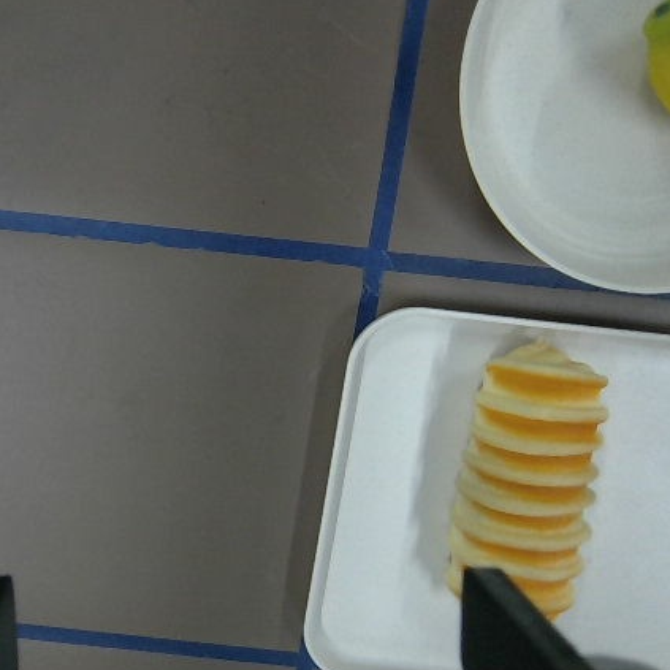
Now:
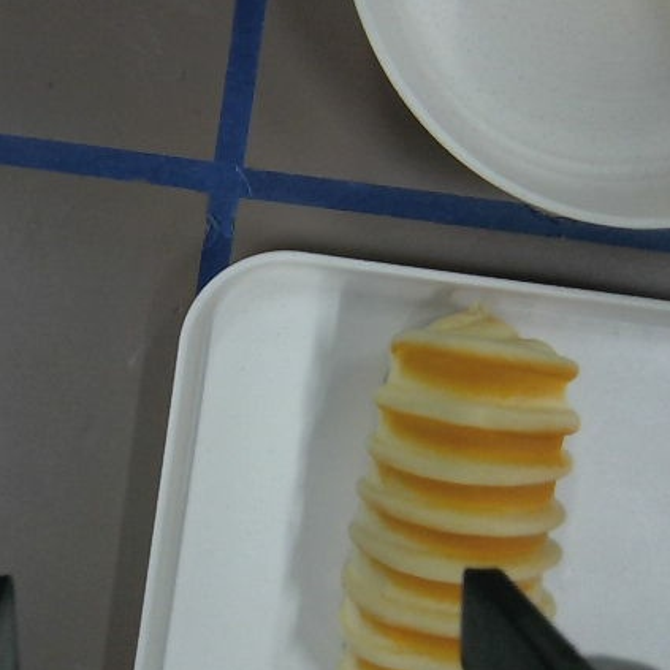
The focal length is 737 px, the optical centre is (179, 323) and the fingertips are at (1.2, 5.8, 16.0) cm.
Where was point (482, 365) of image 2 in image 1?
[546, 381]
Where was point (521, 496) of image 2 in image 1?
[570, 461]
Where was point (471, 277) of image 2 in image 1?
[537, 322]
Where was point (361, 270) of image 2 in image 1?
[465, 318]
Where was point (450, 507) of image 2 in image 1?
[524, 469]
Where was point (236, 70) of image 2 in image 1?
[384, 189]
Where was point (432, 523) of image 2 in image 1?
[513, 479]
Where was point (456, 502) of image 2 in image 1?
[529, 466]
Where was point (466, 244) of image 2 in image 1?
[535, 298]
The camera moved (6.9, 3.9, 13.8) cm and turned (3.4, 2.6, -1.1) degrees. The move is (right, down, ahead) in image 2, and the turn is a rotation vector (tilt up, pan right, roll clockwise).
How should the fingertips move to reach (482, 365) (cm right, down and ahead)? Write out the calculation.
In image 1: (546, 381)
Lens distortion: small
Corrected for the turn = (546, 381) rotated by (-3.4, -2.6, 1.1) degrees = (506, 430)
Parallax in y = 430 − 365 = 65 px
Pixels from centre = 430 − 323 = 107 px
Depth = (focal length × move down − pixels from centre × move ahead) / parallax = (737 × 3.9 − 107 × 13.8) / 65 = (2874.3 − 1476.6) / 65 = 1397.7 / 65 = 21.5 cm
Right of the camera = (x − centre x) × depth / focal length = (482 − 179) × 21.5 / 737 = 8.8 cm
Down from the camera = (y − centre y) × depth / focal length = (365 − 323) × 21.5 / 737 = 1.2 cm
Offset = (right, down, depth) − fingertips = (8.8, 1.2, 21.5) − (1.2, 5.8, 16.0) = (7.6, -4.6, 5.5) cm
Would closing now pinch that exact spot? no
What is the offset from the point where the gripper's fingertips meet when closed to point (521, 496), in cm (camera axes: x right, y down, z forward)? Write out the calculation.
In image 1: (570, 461)
Lens distortion: small, but the point shifts too little to triangulate reliably
Depth by eye ≈ 22.4 cm
Right of the camera = (x − centre x) × depth / focal length = (521 − 179) × 22.4 / 737 = 10.4 cm
Down from the camera = (y − centre y) × depth / focal length = (496 − 323) × 22.4 / 737 = 5.3 cm
Offset = (right, down, depth) − fingertips = (10.4, 5.3, 22.4) − (1.2, 5.8, 16.0) = (9.2, -0.5, 6.4) cm
Would closing now pinch that exact spot? no
